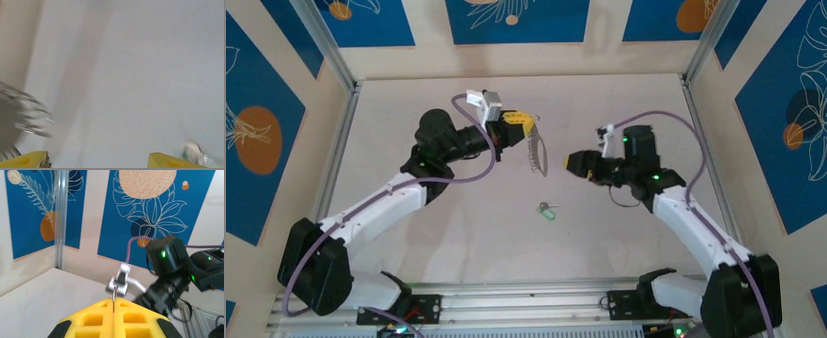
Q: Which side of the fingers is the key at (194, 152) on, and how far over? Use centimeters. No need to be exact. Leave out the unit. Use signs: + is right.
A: 11
